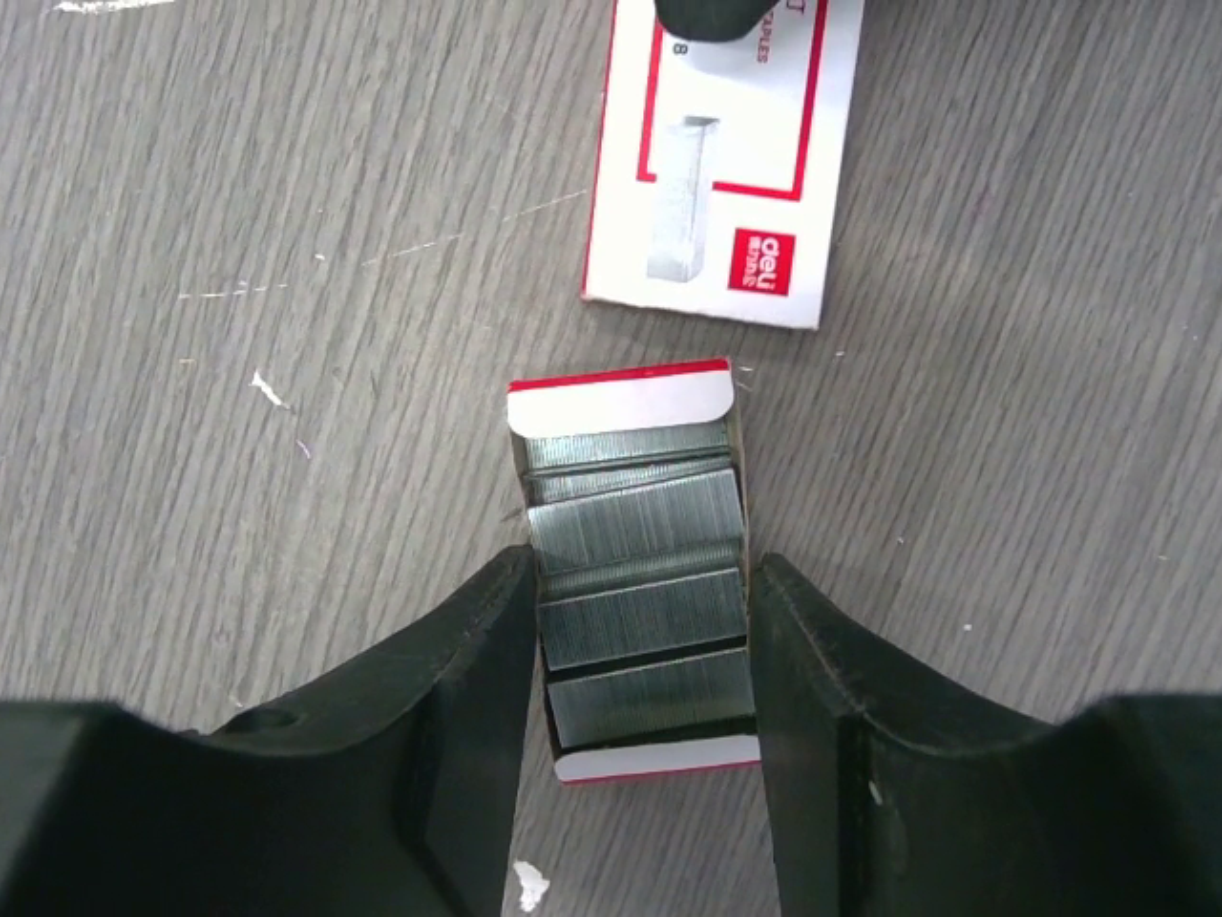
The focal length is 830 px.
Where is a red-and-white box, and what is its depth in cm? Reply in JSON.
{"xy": [724, 113], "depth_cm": 13.5}
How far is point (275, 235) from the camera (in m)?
0.145
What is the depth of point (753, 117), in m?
0.135
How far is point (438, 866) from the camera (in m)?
0.082
